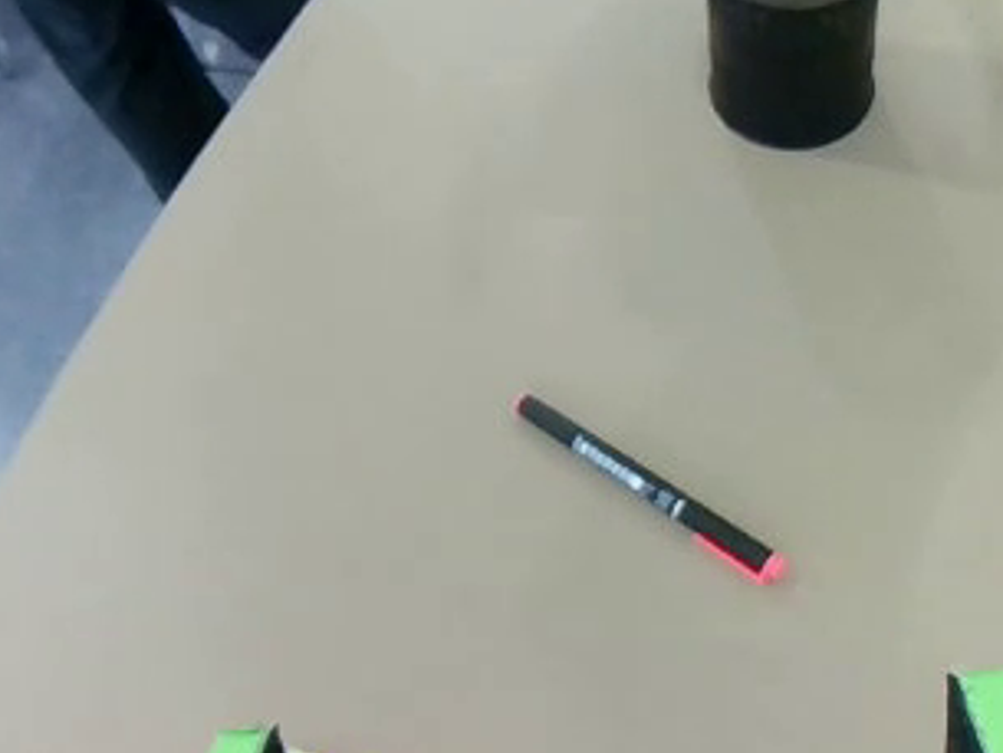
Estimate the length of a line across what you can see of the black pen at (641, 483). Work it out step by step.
Real size ≈ 13.4 cm
Opposite edges: (518, 401), (778, 574)
Apparent size = √((778 − 518)² + (574 − 401)²) = 312 px
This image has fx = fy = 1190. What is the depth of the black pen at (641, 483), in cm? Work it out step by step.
Depth = focal length × real size / apparent size = 1190 × 13.4 / 312 = 51.1 cm
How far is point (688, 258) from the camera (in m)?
0.54
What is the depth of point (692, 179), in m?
0.56
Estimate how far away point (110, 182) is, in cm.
185.2
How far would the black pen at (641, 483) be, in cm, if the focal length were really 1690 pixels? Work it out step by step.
Depth = focal length × real size / apparent size = 1690 × 13.4 / 312 = 72.6 cm
